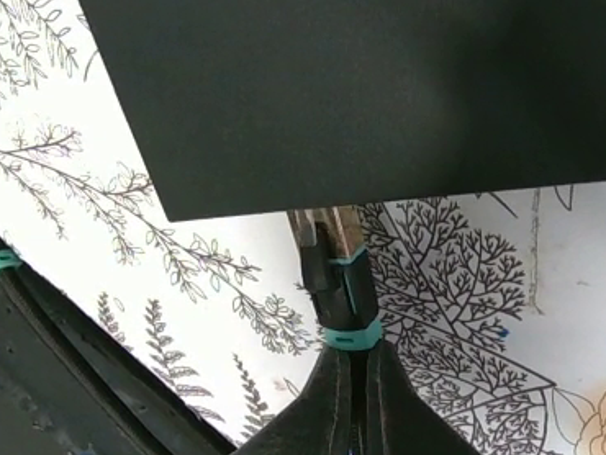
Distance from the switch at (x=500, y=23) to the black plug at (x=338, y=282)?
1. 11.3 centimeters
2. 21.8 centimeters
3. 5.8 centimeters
3. 5.8 centimeters
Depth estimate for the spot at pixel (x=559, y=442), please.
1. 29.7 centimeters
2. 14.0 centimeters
2. 14.0 centimeters
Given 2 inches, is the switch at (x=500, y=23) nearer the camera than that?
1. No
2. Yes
1. No
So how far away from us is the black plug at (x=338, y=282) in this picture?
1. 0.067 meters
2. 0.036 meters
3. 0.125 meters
3. 0.125 meters
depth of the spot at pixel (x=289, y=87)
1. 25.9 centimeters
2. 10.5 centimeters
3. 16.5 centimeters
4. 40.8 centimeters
2. 10.5 centimeters
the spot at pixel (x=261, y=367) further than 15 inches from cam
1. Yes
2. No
2. No
